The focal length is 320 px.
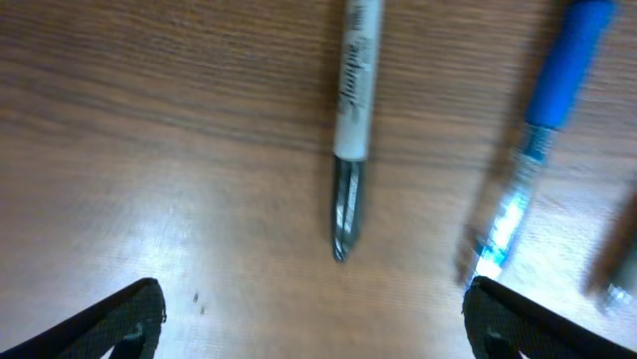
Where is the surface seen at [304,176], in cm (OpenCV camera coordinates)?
(-0.7, -0.2, 14.0)

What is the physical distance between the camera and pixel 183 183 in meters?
0.145

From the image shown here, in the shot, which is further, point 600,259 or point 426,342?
point 426,342

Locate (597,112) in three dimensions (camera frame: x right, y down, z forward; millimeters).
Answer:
(107, -26, 123)

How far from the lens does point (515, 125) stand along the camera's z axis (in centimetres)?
12.6

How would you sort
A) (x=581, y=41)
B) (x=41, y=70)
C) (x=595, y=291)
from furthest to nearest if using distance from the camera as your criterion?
(x=595, y=291) > (x=41, y=70) > (x=581, y=41)

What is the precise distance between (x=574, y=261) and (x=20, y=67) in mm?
254

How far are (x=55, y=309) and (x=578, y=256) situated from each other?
0.274m

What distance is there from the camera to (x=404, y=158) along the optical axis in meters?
0.134

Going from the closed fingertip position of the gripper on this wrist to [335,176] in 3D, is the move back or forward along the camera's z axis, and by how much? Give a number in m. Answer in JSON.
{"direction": "forward", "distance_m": 0.040}

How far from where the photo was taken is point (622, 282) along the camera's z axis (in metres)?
0.148

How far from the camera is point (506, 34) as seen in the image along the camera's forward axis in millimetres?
114

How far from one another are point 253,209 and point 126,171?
5.9 centimetres

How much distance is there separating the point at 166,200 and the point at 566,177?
0.175 meters

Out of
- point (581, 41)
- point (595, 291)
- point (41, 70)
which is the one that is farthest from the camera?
point (595, 291)

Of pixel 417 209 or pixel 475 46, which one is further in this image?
pixel 417 209

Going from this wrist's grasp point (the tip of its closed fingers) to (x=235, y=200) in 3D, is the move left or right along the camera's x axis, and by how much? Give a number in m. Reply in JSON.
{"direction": "left", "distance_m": 0.037}

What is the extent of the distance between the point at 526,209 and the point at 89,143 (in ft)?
0.633

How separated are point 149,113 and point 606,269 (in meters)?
0.217

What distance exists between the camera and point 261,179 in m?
0.142

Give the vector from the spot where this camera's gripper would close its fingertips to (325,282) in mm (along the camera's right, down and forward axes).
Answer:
(4, 17, 67)

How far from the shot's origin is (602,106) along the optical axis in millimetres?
122

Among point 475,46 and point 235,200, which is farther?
point 235,200

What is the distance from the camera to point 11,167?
147 mm

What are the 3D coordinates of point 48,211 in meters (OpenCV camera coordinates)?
(-0.132, 0.015, 0.155)

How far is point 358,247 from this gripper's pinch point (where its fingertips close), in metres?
0.061

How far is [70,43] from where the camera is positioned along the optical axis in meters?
0.124
